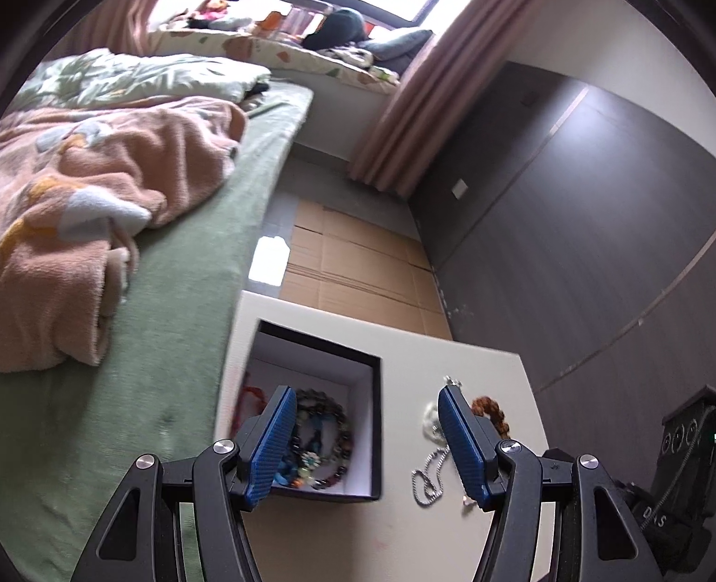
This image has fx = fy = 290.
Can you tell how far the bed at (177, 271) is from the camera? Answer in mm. 256
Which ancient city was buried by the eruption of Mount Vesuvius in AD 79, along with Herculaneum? Pompeii
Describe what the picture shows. Two gripper jaws with blue pads reach over a white table holding an open box of beaded jewelry and some loose pieces, with a green-covered bed on the left and a window with pink curtains behind.
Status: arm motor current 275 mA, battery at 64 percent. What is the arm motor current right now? The arm motor current is 275 mA.
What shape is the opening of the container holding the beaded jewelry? Roughly rectangular
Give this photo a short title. Gripper Over Bedside Jewelry
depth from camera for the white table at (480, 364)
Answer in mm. 373
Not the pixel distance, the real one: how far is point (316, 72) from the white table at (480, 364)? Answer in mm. 1566
